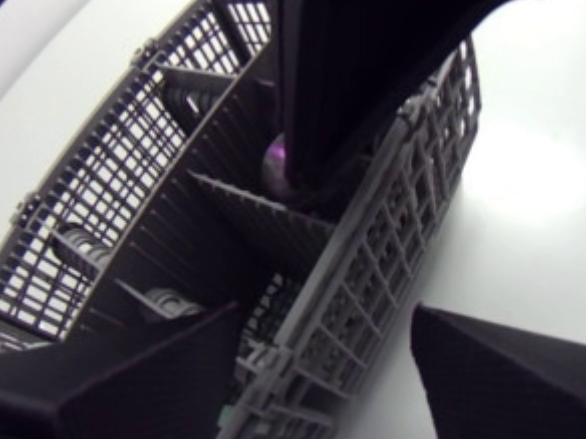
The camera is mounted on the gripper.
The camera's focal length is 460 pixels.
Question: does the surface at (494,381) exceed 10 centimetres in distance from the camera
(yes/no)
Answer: No.

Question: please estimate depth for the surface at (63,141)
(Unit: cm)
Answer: Approx. 41.8 centimetres.

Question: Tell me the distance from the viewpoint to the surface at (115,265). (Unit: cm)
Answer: Approx. 15.8 centimetres.

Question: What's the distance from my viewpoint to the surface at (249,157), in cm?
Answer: Approx. 19.5 centimetres.

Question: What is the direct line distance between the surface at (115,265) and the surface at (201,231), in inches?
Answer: Approx. 1.6 inches.

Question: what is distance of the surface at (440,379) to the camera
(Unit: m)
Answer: Approx. 0.086 metres.

